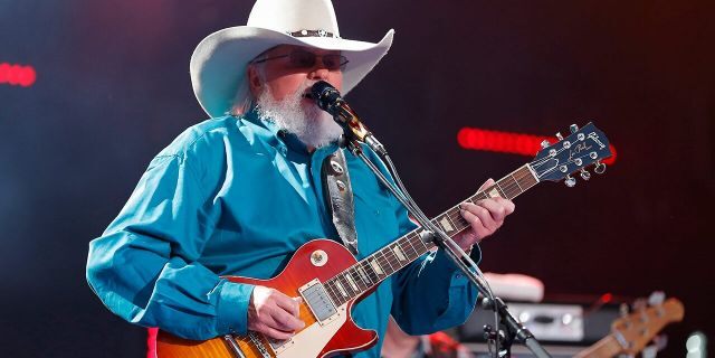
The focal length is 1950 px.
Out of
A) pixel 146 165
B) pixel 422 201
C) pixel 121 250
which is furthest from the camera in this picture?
pixel 422 201

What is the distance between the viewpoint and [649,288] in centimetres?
1239

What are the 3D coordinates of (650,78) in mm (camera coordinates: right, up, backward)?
(1877, 640, -12500)

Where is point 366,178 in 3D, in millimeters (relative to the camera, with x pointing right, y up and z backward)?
(31, 2, -6453)

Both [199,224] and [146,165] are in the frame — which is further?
[146,165]

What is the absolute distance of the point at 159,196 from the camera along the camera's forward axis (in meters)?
5.55

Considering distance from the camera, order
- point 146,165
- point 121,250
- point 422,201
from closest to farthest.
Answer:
point 121,250
point 146,165
point 422,201

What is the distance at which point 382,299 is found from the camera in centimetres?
617

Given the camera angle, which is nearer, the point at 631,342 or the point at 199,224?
the point at 199,224

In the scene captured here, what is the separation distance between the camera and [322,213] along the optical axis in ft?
19.6

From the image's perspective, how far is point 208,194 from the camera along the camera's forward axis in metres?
5.76

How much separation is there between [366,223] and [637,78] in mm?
6507

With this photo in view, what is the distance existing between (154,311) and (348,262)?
790 millimetres

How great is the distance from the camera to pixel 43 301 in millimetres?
8578

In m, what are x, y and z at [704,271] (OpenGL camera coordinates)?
(2.27, -0.60, -12.79)

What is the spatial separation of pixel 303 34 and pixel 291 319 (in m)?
1.37

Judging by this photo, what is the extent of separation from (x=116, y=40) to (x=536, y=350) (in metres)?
4.86

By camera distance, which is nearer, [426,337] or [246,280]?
[246,280]

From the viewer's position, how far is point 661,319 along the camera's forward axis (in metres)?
10.9

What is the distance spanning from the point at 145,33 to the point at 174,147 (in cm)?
354

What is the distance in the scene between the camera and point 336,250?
5.84 meters

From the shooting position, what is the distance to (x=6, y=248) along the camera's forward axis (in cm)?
852

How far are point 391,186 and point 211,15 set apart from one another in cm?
446
